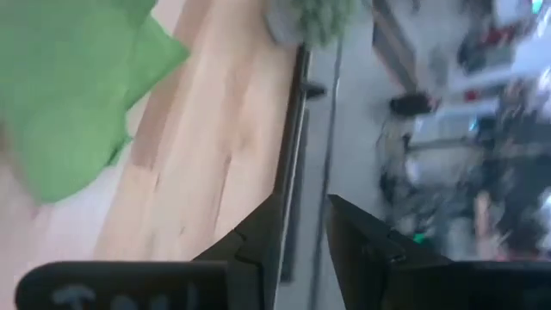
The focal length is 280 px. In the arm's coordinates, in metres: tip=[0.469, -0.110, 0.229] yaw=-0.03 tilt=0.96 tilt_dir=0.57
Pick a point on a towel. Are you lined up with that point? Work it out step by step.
Towel: at (70, 96)
Where the gripper would land if it went straight down: (93, 195)
Gap right in the image ≈ -0.026 m
Gap up in the image ≈ 0.093 m
Image right, in the arm's axes = (cos(yaw), sin(yaw)) = (cos(-0.03), sin(-0.03)) = (1.000, -0.030)
Image up, in the arm's axes = (-sin(yaw), cos(yaw)) = (0.030, 1.000)
Move = gap right * image right + gap up * image up = -0.026 * (1.000, -0.030) + 0.093 * (0.030, 1.000) = (-0.023, 0.094) m
New position = tip + move = (0.469, -0.110) + (-0.023, 0.094) = (0.446, -0.016) m
Distance to move = sqrt((-0.023)^2 + 0.094^2) = 0.097 m
Lined up (within 0.02 m)? 0.097 >= 0.02, so no
